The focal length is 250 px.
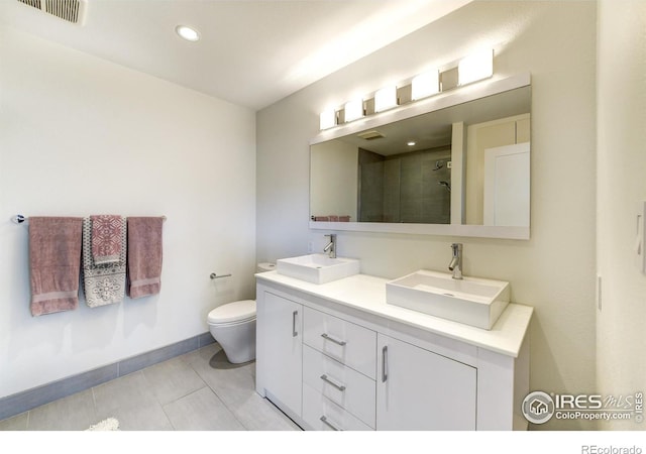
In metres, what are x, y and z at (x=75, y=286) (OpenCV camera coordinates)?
(-1.71, 0.41, 1.73)

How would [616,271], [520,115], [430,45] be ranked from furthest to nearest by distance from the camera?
[430,45]
[520,115]
[616,271]

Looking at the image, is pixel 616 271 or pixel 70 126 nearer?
pixel 616 271

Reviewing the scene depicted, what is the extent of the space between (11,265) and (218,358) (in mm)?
1557

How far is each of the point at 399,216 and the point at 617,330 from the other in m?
1.08

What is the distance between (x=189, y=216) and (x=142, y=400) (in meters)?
1.44

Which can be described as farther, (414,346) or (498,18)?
(498,18)

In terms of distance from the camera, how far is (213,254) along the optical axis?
99.7 inches

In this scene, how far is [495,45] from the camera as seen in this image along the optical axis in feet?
4.28

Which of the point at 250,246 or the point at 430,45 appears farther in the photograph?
the point at 250,246

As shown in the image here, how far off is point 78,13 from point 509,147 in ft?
8.24

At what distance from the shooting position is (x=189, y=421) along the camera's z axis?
1.57m

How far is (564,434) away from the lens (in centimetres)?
67

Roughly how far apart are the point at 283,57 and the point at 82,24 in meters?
1.23

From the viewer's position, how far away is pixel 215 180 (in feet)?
8.28

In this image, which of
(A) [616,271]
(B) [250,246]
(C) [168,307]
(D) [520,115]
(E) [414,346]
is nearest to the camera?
(A) [616,271]

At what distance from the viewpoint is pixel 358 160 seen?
195cm

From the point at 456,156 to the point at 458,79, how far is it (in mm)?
420

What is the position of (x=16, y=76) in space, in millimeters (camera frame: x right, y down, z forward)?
(-1930, -951, 1580)

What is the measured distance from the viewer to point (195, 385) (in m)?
1.90

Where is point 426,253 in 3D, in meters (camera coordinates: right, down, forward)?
(0.64, 0.17, 1.56)

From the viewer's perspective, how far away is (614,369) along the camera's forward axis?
2.44 feet

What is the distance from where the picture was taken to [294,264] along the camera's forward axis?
1705 millimetres
